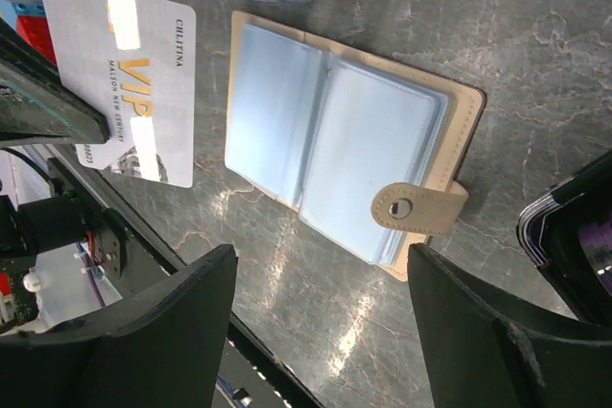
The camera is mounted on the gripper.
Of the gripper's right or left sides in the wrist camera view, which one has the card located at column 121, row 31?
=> Left.
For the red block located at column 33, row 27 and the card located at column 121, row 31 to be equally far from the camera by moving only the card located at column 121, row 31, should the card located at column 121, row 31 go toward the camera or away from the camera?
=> Away from the camera.
